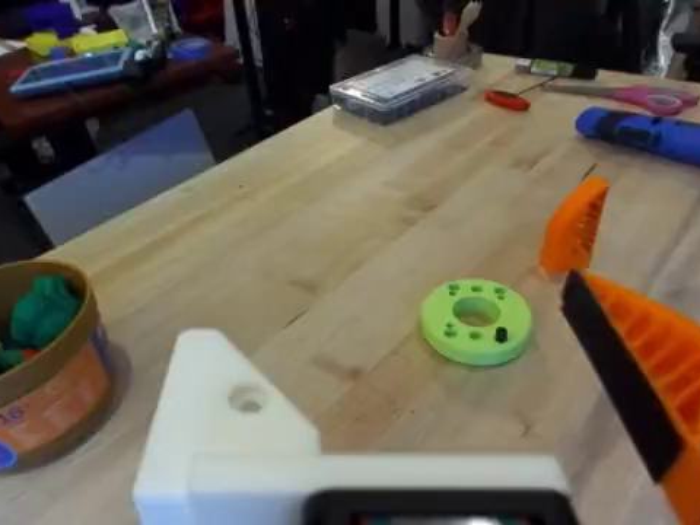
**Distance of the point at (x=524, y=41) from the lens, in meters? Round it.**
1.45

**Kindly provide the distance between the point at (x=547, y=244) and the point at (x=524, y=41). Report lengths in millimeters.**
1143

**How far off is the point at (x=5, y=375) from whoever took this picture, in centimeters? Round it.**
31

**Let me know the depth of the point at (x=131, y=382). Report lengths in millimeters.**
431

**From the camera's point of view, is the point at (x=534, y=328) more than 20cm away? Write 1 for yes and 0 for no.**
1

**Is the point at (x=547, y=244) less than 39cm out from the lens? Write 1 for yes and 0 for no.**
0

